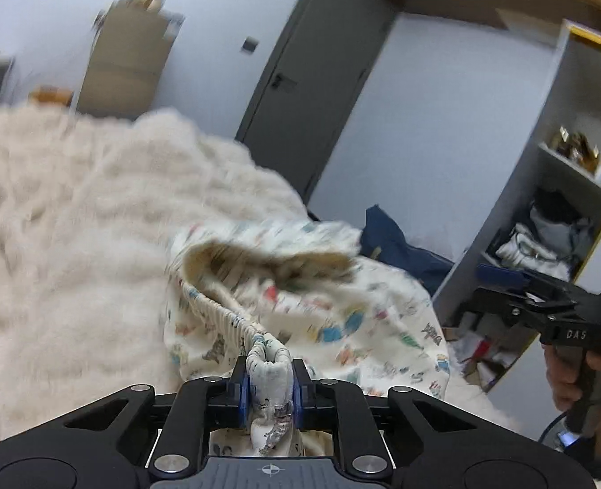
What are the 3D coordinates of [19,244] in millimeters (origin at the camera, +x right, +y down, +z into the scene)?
(-416, -17, 373)

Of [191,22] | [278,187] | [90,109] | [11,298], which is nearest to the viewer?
[11,298]

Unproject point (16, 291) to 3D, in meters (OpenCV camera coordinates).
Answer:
(-0.368, 0.047, 0.318)

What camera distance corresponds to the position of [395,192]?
2145mm

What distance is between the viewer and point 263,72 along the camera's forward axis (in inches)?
81.17

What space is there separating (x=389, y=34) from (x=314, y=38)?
27.08 inches

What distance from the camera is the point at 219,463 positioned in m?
0.056

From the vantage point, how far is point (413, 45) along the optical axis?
6.832 ft

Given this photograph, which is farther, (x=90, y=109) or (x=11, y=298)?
(x=90, y=109)

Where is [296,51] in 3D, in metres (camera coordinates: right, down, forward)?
(-0.004, -1.351, 2.061)

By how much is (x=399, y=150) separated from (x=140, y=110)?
1609mm

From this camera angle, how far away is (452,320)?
4.846 ft

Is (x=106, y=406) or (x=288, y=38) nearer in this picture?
(x=106, y=406)

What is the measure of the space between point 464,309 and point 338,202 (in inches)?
52.54

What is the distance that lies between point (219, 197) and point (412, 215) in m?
1.642

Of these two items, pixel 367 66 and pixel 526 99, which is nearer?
pixel 526 99

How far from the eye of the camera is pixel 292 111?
7.562ft

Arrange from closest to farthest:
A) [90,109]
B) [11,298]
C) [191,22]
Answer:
1. [11,298]
2. [90,109]
3. [191,22]

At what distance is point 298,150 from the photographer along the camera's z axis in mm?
2498

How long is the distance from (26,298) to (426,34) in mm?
2672

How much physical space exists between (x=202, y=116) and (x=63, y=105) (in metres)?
0.929

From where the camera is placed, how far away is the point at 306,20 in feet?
6.431

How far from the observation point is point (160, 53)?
138.9 centimetres
